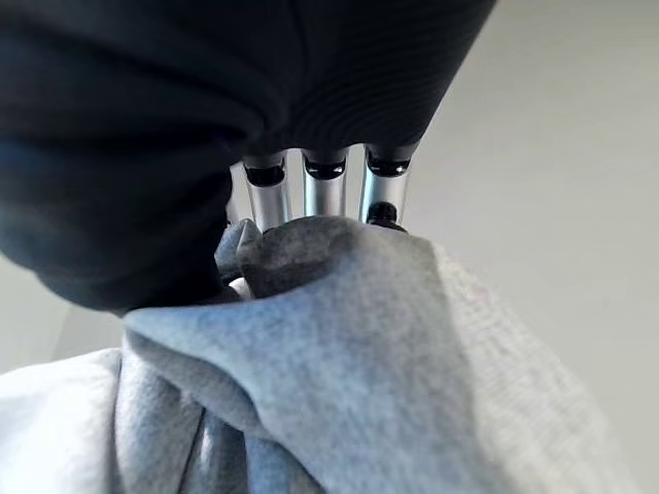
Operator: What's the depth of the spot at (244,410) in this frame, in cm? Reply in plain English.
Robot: The distance from the camera to the spot at (244,410) comes out to 6.8 centimeters.
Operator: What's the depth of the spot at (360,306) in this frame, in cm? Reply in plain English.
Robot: The distance from the camera to the spot at (360,306) comes out to 6.9 centimeters.
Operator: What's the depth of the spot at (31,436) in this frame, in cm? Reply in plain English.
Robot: The distance from the camera to the spot at (31,436) comes out to 7.1 centimeters.
